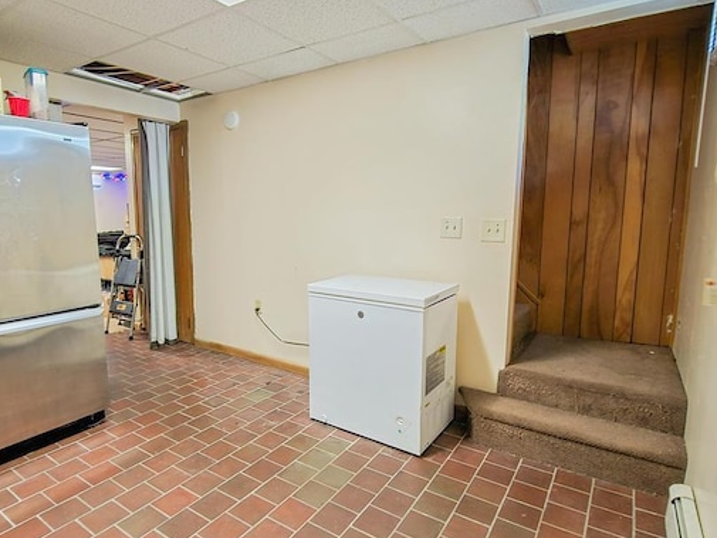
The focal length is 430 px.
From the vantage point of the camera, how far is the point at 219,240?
3.71 metres

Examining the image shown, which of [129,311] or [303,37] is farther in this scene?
[129,311]

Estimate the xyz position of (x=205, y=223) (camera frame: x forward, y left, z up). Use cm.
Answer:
(379, 139, 41)

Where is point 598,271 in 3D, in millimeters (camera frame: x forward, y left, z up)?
(3104, -1628, -19)

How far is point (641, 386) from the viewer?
2.32m

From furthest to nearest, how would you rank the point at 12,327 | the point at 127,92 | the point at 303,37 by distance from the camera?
the point at 127,92 → the point at 303,37 → the point at 12,327

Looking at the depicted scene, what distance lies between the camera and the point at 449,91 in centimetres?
253

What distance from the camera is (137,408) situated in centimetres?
273

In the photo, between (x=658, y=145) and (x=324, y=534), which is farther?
(x=658, y=145)

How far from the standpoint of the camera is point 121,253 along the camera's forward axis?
476 cm

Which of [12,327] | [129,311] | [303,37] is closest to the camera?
[12,327]

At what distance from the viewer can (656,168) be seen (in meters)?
2.89

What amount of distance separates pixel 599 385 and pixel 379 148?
1827 millimetres

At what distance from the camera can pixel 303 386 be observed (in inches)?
124

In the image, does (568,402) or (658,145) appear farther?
(658,145)

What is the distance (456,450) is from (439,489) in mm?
362

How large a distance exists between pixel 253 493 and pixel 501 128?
2.22 metres

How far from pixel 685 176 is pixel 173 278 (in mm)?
3988

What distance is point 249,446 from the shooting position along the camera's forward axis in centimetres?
231

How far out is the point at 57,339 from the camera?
2217 mm

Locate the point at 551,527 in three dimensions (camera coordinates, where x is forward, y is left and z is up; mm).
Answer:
(1801, -765, -1035)

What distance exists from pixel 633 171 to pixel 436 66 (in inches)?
58.5

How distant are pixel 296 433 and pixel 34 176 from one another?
1937 mm
